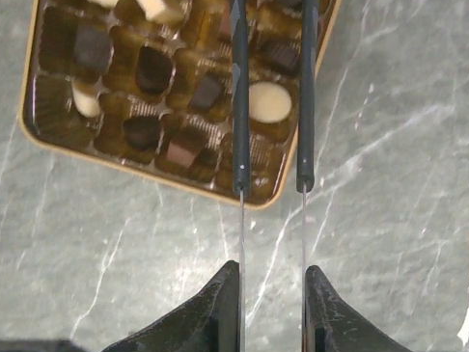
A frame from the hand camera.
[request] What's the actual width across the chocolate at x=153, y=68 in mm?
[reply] 23
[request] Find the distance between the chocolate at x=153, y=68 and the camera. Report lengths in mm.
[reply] 275
